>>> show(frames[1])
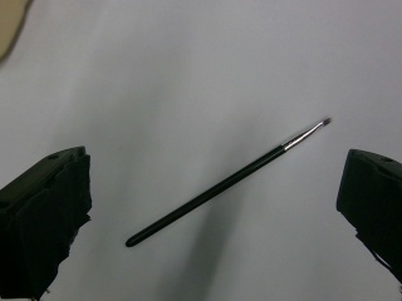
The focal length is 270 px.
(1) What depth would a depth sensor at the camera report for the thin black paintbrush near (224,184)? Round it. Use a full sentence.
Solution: Measured from the camera, the thin black paintbrush near (224,184) is 0.17 meters away.
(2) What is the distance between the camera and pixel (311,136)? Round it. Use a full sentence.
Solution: Pixel (311,136) sits 0.18 meters from the camera.
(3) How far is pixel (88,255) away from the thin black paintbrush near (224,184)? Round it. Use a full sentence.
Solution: The distance separating pixel (88,255) and the thin black paintbrush near (224,184) is roughly 0.10 meters.
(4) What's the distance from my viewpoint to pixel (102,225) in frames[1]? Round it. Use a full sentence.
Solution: The depth of pixel (102,225) in frames[1] is 0.17 meters.
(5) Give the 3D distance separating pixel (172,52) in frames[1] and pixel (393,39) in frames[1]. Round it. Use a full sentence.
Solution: The segment joining pixel (172,52) in frames[1] and pixel (393,39) in frames[1] has a length of 0.15 meters.
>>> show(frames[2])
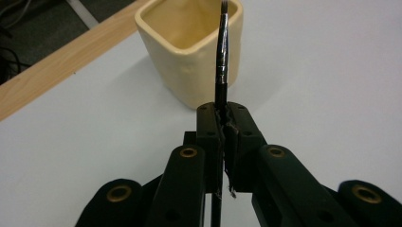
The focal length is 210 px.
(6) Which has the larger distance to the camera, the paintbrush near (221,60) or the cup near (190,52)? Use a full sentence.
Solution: Of the paintbrush near (221,60) and the cup near (190,52), the more distant from the viewpoint is the cup.
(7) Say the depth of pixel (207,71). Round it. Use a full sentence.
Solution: The camera is separated from pixel (207,71) by 0.20 meters.
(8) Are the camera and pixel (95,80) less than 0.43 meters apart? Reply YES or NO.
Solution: YES
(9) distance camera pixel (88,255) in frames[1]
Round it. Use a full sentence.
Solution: The distance from the camera to pixel (88,255) in frames[1] comes out to 0.17 meters.
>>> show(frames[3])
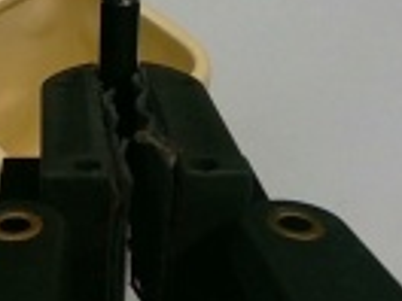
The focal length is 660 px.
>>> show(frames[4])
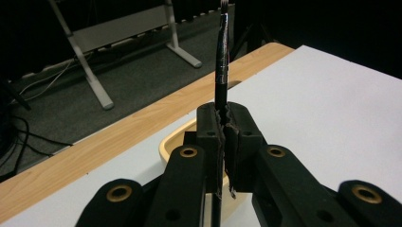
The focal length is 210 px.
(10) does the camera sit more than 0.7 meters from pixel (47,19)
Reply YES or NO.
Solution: YES
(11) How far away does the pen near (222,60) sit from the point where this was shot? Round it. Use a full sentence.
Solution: The distance from the camera to the pen near (222,60) comes out to 0.10 meters.
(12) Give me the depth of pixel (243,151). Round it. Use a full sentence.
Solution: From the lens, pixel (243,151) is about 0.08 meters away.
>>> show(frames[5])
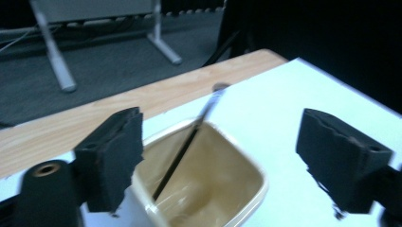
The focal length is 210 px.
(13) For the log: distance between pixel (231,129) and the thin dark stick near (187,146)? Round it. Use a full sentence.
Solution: The distance separating pixel (231,129) and the thin dark stick near (187,146) is roughly 0.15 meters.
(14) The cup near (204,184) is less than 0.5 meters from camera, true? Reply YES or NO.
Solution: YES
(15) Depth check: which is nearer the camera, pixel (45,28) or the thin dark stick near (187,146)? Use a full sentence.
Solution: Checking pixel (45,28) against the thin dark stick near (187,146), the one with less depth is the thin dark stick near (187,146).
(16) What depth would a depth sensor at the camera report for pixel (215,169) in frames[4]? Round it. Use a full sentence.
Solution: Pixel (215,169) in frames[4] has a depth from the camera of 0.08 meters.
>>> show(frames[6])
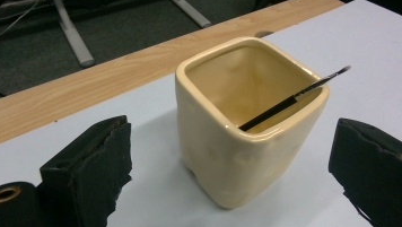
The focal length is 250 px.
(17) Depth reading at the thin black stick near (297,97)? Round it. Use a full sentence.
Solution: Looking through the camera, the thin black stick near (297,97) is about 0.16 meters away.
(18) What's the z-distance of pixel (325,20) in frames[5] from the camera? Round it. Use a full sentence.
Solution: Pixel (325,20) in frames[5] is at a depth of 0.88 meters.
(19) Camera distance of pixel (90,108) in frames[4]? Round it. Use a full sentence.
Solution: The z-distance from the camera to pixel (90,108) in frames[4] is 1.41 meters.
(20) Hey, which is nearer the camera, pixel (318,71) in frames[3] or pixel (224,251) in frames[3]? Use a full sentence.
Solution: Pixel (318,71) in frames[3] and pixel (224,251) in frames[3] differ in depth, and the closer of them is pixel (224,251) in frames[3].
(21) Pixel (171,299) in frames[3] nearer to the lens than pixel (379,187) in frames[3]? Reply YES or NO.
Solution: YES
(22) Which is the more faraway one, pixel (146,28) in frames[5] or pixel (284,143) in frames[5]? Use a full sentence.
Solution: Seen from the camera, of pixel (146,28) in frames[5] and pixel (284,143) in frames[5] the further one is pixel (146,28) in frames[5].
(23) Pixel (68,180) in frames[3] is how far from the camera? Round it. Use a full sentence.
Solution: From the look of it, pixel (68,180) in frames[3] is 0.08 meters from the camera.
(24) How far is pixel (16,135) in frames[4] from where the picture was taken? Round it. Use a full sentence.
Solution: Pixel (16,135) in frames[4] has a depth from the camera of 1.29 meters.
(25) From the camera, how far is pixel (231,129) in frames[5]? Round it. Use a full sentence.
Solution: Pixel (231,129) in frames[5] sits 0.32 meters from the camera.
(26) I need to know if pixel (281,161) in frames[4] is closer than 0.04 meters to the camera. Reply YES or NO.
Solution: NO
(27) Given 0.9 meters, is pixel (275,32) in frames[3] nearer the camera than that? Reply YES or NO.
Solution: YES
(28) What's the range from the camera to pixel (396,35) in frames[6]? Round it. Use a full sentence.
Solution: The z-distance from the camera to pixel (396,35) in frames[6] is 0.41 meters.
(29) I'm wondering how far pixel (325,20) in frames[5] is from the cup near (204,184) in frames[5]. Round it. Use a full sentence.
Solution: Measured in 3D, the distance from the cup near (204,184) in frames[5] to pixel (325,20) in frames[5] is 0.98 meters.
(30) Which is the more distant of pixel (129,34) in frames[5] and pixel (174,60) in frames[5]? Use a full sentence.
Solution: Of pixel (129,34) in frames[5] and pixel (174,60) in frames[5], the one farther from the camera is pixel (129,34) in frames[5].
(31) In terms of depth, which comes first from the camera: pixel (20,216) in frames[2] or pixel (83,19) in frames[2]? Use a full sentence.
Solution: Of pixel (20,216) in frames[2] and pixel (83,19) in frames[2], the camera is closer to pixel (20,216) in frames[2].
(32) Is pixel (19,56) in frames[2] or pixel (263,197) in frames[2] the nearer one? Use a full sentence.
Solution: Checking pixel (19,56) in frames[2] against pixel (263,197) in frames[2], the one with less depth is pixel (263,197) in frames[2].
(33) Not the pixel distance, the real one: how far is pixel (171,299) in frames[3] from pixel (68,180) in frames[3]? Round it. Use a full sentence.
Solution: In the real scene, pixel (171,299) in frames[3] and pixel (68,180) in frames[3] are separated by 0.02 meters, point to point.
